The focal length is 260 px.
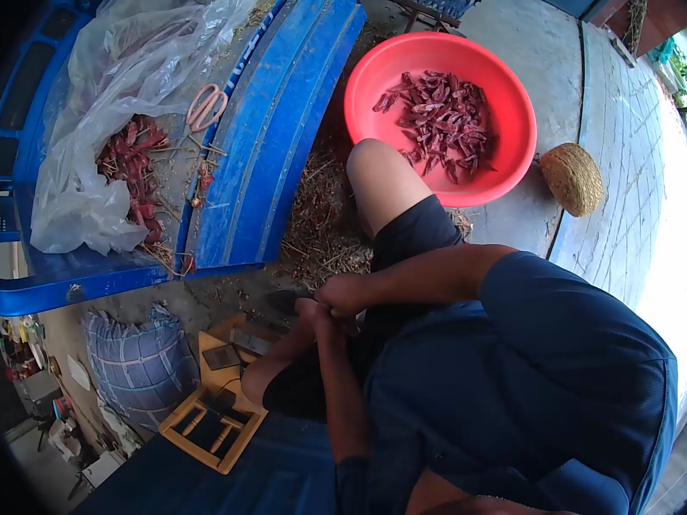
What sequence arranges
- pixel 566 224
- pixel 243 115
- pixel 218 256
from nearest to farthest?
pixel 243 115, pixel 218 256, pixel 566 224

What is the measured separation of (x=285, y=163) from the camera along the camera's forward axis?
62.5cm

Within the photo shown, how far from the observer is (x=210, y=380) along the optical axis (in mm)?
798

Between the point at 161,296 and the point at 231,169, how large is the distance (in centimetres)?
112.9

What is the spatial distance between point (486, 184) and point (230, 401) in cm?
118.3

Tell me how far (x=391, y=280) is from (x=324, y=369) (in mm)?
230

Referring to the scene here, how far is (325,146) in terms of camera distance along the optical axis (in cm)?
91.9

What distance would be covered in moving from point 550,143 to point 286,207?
111.9cm

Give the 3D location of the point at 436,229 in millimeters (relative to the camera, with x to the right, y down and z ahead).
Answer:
(158, -48, 427)

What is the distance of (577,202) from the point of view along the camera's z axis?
2.089 feet

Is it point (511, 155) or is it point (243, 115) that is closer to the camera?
point (243, 115)

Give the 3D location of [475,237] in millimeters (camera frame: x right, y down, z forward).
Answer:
(491, -75, 893)

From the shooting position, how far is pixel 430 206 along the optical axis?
0.439m

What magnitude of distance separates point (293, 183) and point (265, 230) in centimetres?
14.6

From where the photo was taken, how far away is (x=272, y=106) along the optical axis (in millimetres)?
495

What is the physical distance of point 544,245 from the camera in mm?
859

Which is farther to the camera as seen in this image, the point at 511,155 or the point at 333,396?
the point at 511,155

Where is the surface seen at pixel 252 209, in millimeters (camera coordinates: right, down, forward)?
(-207, -107, 566)

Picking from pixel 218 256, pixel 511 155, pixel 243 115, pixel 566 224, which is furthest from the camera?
pixel 566 224

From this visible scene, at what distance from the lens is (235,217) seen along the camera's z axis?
20.84 inches

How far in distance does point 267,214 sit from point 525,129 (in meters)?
0.859

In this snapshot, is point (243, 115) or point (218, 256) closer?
point (243, 115)

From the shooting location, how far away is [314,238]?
38.60 inches
